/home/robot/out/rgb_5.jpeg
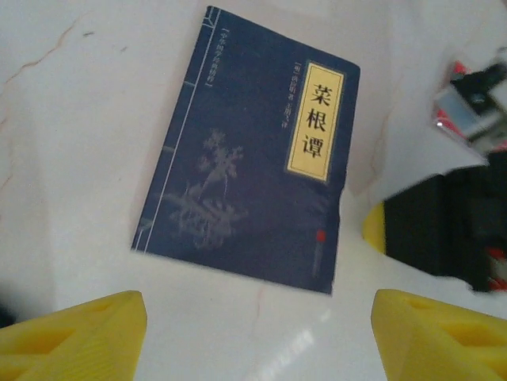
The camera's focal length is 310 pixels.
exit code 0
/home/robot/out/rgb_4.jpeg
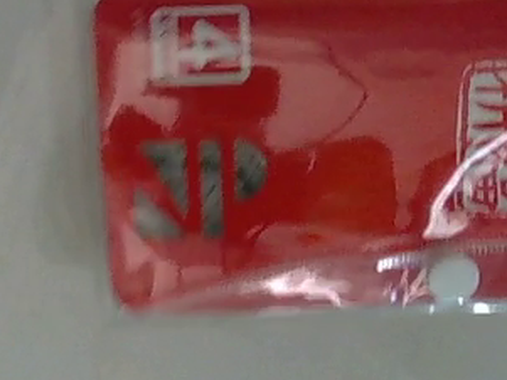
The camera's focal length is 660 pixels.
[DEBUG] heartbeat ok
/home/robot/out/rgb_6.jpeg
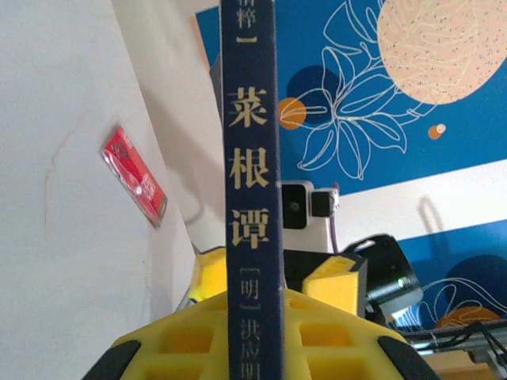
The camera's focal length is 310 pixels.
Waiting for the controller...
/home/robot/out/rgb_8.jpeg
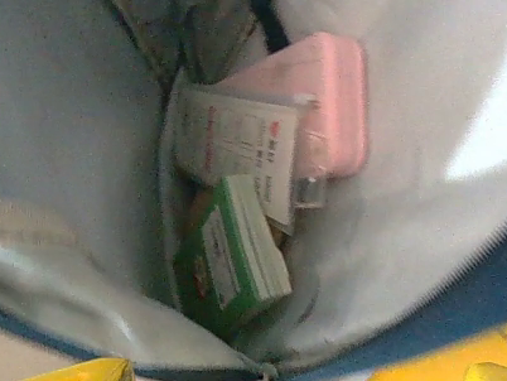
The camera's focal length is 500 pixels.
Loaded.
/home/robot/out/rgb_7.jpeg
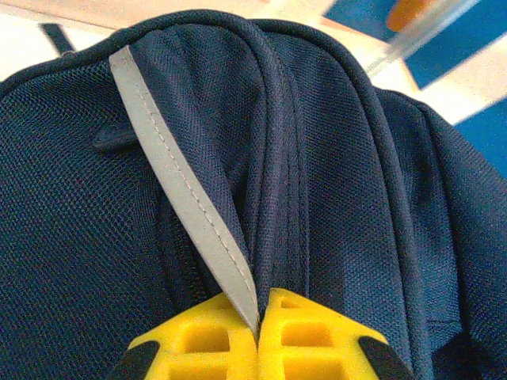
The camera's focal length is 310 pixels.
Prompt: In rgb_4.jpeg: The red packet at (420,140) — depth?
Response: About 158 millimetres.

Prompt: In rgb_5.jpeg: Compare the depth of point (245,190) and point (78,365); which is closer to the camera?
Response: Point (78,365).

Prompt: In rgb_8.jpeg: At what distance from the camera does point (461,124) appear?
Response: About 237 millimetres.

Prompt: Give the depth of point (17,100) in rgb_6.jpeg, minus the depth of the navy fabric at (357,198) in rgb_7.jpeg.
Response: 207 millimetres.

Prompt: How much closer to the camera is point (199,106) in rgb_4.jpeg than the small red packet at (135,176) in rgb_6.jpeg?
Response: 324 millimetres.

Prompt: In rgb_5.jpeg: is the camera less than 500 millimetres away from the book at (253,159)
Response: Yes.

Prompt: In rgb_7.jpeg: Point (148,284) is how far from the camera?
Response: About 97 millimetres.

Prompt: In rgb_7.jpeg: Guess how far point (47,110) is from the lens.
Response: About 111 millimetres.

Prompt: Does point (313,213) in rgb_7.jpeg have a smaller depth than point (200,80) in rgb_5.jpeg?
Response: Yes.

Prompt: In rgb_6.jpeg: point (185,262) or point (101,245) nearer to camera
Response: Point (101,245).

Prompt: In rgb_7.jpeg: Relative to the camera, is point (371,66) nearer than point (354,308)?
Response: No.

